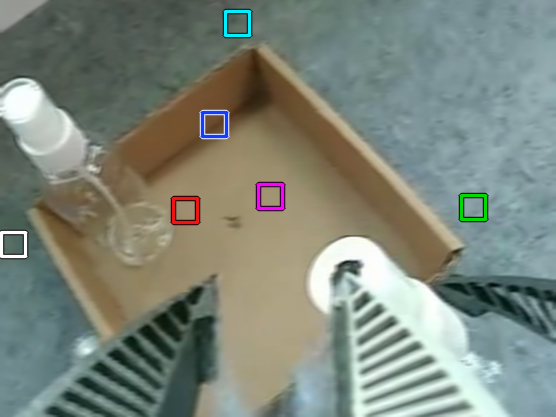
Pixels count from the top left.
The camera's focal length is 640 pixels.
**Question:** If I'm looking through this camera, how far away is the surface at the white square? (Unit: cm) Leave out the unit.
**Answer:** 35.2

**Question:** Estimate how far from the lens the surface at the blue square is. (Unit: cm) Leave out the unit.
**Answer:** 35.6

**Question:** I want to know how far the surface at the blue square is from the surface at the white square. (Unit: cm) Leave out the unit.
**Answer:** 13.2

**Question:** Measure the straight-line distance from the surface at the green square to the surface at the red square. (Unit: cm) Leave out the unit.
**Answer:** 14.7

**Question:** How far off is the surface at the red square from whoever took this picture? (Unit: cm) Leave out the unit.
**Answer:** 34.3

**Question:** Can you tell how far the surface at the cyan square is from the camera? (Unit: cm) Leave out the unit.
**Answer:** 38.5

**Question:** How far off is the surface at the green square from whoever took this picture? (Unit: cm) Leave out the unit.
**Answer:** 32.4

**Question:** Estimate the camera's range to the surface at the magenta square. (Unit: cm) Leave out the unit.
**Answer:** 34.0

